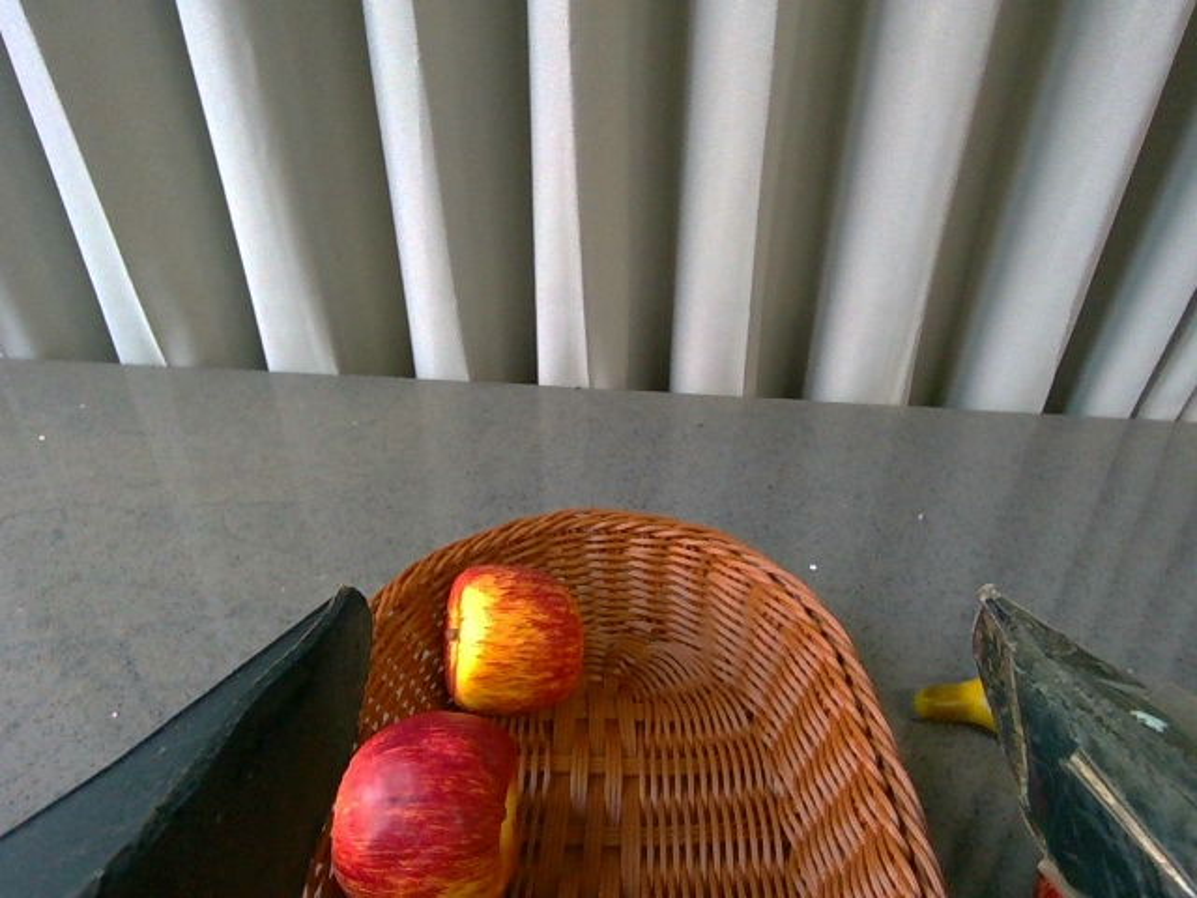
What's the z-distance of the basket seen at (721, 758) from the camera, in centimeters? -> 33.1
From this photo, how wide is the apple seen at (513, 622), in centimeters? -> 6.0
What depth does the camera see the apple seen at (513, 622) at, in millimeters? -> 317
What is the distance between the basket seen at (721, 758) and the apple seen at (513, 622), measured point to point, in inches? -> 4.4
